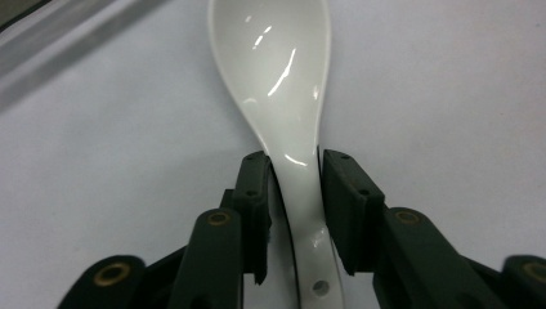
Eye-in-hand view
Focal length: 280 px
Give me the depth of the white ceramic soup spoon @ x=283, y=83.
9cm

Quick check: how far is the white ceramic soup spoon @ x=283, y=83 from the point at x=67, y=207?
10cm

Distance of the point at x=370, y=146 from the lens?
11cm

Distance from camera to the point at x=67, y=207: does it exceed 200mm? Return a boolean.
False

